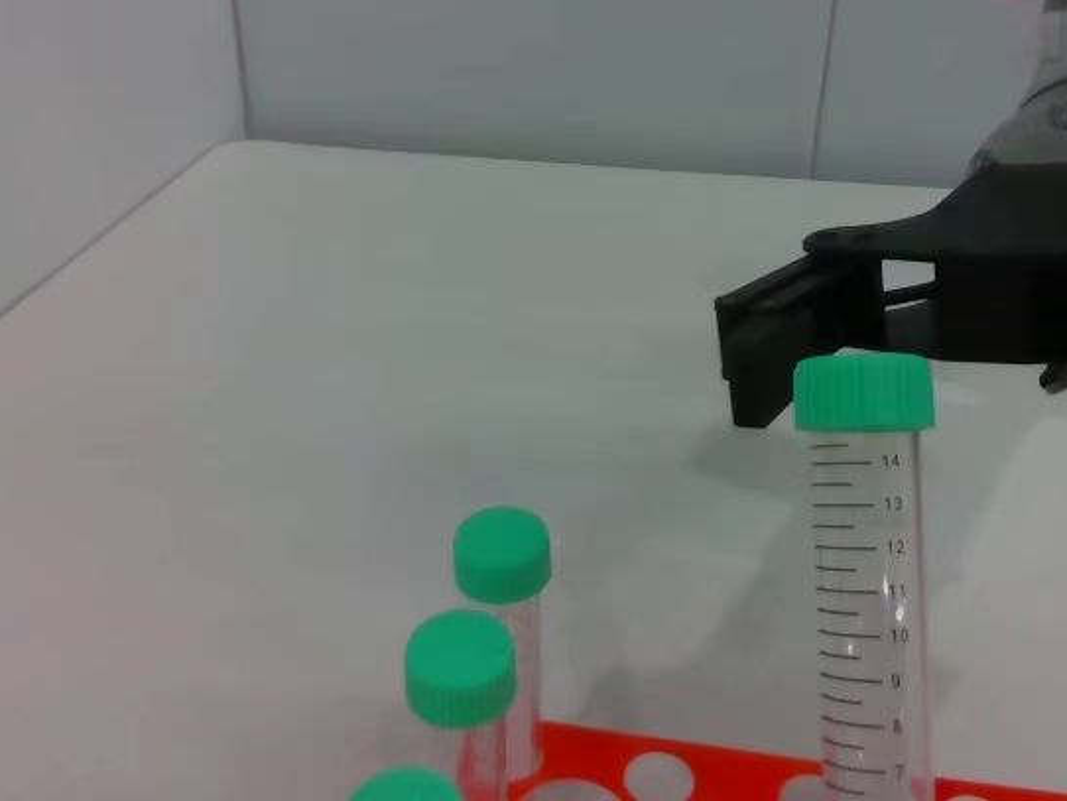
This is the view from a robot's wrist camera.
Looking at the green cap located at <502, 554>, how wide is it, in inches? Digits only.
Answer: 0.8
